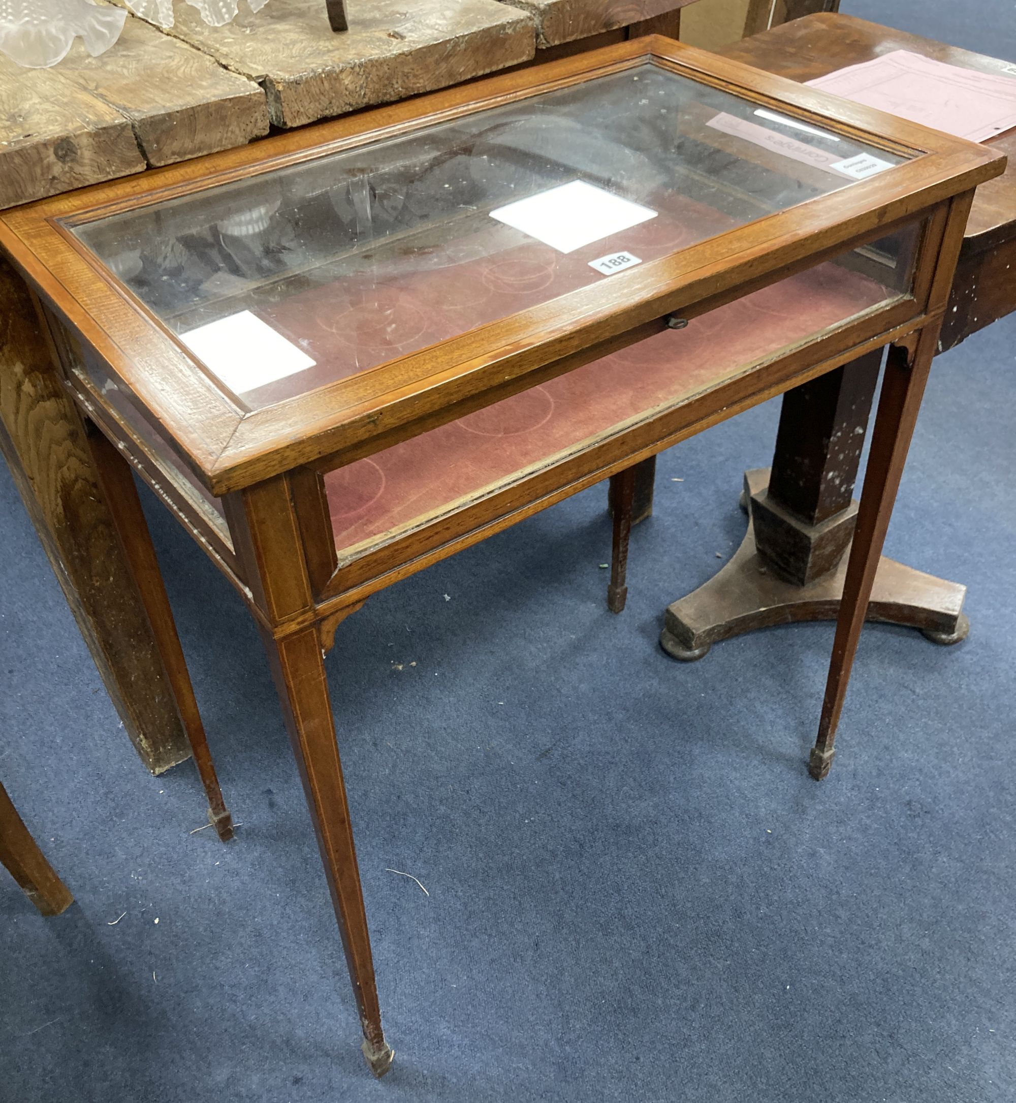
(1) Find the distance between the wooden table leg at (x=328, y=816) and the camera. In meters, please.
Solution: 1.41 m
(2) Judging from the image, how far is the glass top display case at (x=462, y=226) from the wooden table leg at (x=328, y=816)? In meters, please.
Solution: 0.51 m
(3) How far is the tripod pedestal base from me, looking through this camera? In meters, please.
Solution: 2.09 m
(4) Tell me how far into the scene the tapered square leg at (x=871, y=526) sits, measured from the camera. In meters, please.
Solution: 1.67 m
